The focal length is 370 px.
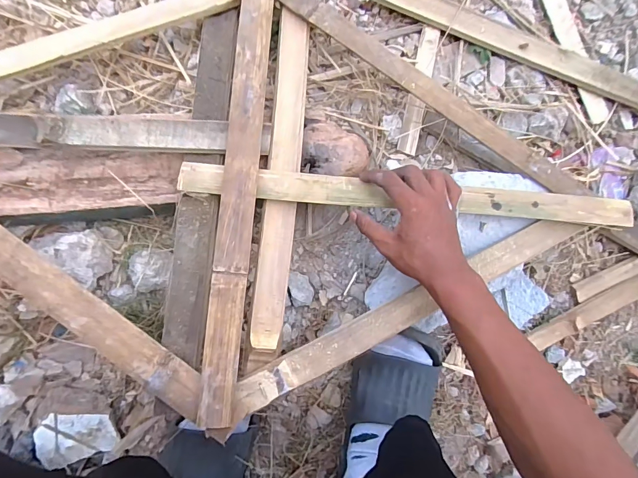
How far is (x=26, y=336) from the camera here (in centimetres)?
44.3

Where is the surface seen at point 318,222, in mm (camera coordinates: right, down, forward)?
(-1, -22, 495)

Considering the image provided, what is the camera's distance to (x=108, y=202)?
404 mm

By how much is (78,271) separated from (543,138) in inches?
24.73

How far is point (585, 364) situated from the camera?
1.760ft

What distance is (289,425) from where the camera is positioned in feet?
1.55

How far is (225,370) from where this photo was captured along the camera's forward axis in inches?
13.86

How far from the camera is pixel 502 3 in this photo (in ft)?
1.67

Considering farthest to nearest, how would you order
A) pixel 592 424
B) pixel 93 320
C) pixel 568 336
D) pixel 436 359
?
pixel 568 336, pixel 436 359, pixel 93 320, pixel 592 424

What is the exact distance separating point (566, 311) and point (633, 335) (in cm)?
12.0

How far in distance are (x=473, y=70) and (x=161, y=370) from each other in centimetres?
53.3

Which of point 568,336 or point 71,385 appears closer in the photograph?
point 71,385

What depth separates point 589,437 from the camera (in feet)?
0.84

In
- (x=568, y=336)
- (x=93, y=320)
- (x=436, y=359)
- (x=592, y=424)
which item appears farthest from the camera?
(x=568, y=336)

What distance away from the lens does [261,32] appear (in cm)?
41.7

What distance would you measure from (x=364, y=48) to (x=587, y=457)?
1.438 ft

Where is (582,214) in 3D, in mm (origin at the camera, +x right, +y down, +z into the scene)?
(297, -28, 415)

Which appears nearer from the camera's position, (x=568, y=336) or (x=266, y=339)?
(x=266, y=339)

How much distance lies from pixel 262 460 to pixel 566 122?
621 mm

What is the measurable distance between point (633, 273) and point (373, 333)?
417 millimetres

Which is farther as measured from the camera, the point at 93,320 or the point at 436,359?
the point at 436,359

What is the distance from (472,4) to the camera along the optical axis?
1.679 feet

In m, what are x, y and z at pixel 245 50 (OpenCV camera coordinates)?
(-0.082, -0.209, 0.411)
